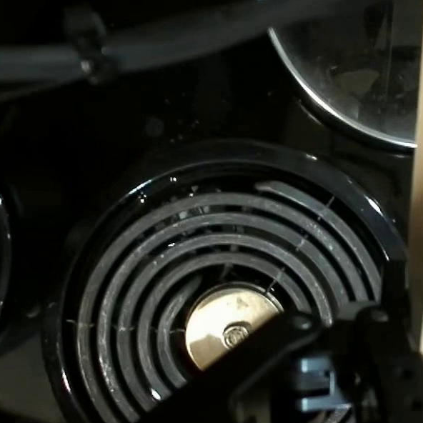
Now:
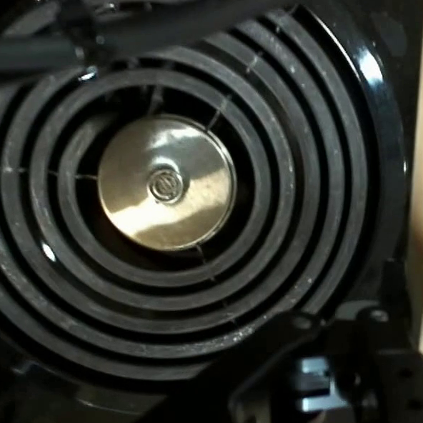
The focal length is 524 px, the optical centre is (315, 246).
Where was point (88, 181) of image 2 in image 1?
[178, 334]
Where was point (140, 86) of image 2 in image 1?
[217, 265]
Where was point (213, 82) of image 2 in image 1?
[271, 260]
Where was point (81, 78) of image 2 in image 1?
[175, 261]
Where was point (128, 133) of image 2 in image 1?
[207, 299]
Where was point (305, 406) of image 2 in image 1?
on the gripper
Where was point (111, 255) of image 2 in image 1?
hidden
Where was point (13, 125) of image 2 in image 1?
[127, 297]
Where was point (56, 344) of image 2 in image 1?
out of view
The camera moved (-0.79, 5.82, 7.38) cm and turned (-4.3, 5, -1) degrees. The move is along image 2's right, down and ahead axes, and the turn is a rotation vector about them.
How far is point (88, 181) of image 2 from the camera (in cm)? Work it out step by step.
In image 1: (178, 334)
Lens distortion: small
Without the rotation = (178, 334) rotated by (4.3, -5, 1) degrees = (128, 293)
Parallax in y = 293 - 181 = 112 px
Pixels from centre = 293 - 246 = 47 px
Depth = (focal length * move down - pixels from centre * move ahead) / parallax = (524 * 5.82 - 47 * 7.38) / 112 = (3049.68 - 346.86) / 112 = 2702.82 / 112 = 24.1 cm
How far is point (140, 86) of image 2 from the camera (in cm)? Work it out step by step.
In image 1: (217, 265)
Lens distortion: small
Without the rotation = (217, 265) rotated by (4.3, -5, 1) degrees = (169, 223)
Parallax in y = 223 - 86 = 137 px
Pixels from centre = 223 - 246 = -23 px
Depth = (focal length * move down - pixels from centre * move ahead) / parallax = (524 * 5.82 - (-23) * 7.38) / 137 = (3049.68 - (-169.74)) / 137 = 3219.42 / 137 = 23.5 cm
